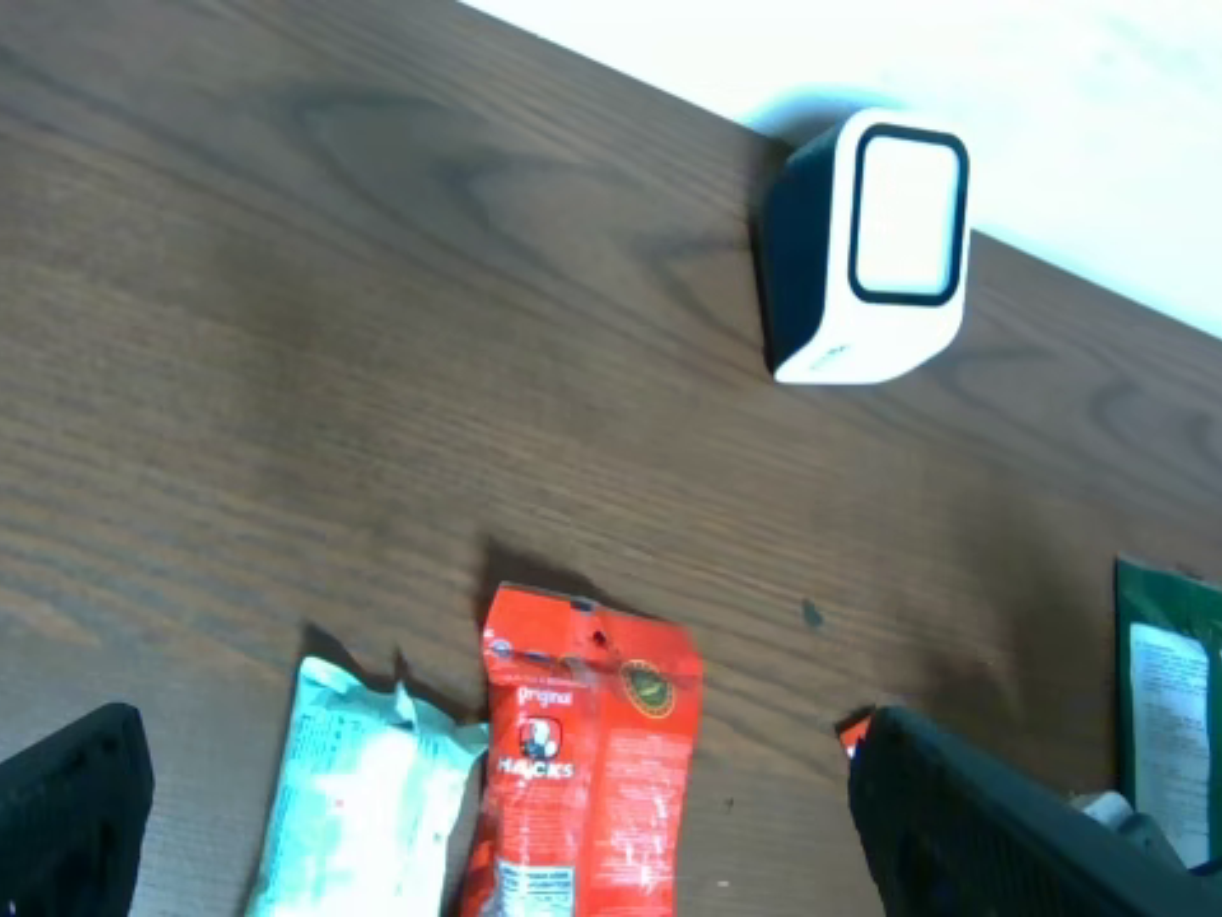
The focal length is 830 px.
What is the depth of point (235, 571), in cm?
34.2
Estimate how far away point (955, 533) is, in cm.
47.5
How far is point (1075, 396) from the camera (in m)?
0.531
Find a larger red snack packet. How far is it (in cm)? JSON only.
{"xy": [594, 666], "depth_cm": 35.4}
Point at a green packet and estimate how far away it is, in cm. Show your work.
Position in the image: (378, 752)
Endpoints: (279, 786), (451, 823)
Size in the image = √((451 - 279)² + (823 - 786)²) = 176 px
True size ≈ 6.7 cm
Distance from the camera = focal length · true size / size in the image = 830 · 6.7 / 176 = 31.6 cm
